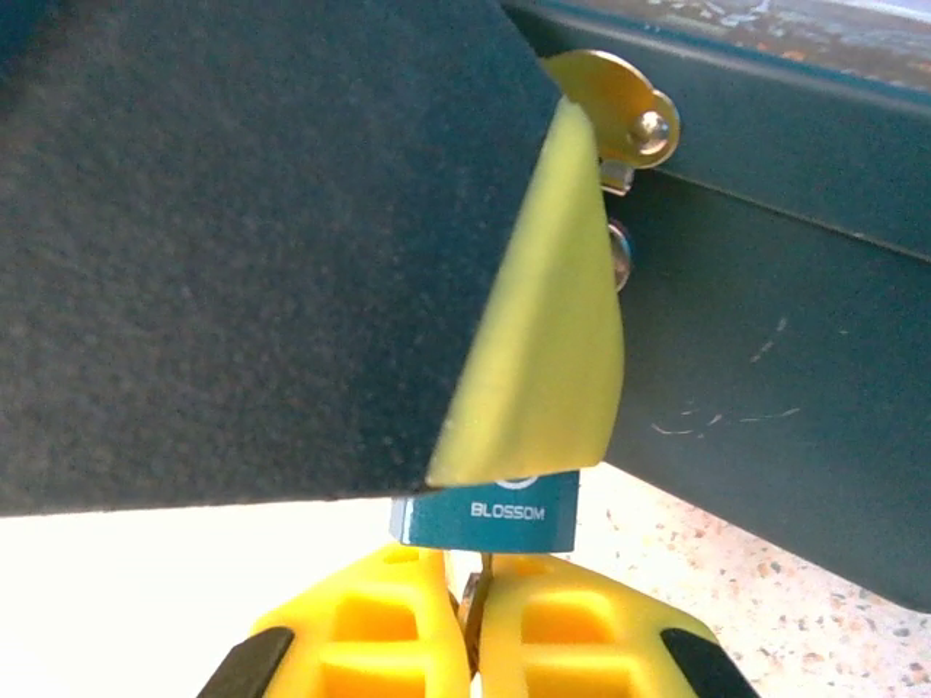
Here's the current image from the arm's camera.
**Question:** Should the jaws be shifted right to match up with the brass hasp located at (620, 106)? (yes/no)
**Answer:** Yes

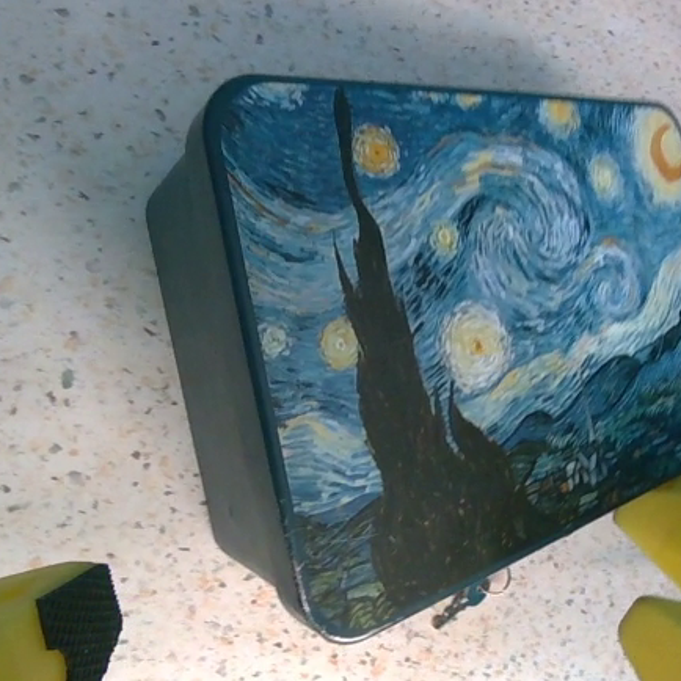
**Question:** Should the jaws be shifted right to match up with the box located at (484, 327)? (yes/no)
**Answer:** Yes

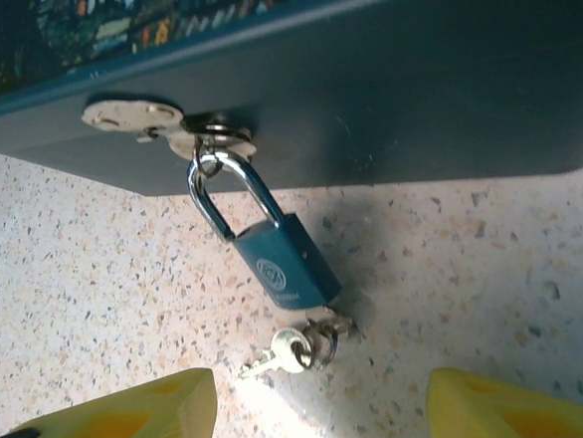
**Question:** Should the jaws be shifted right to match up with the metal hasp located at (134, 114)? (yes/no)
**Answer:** No

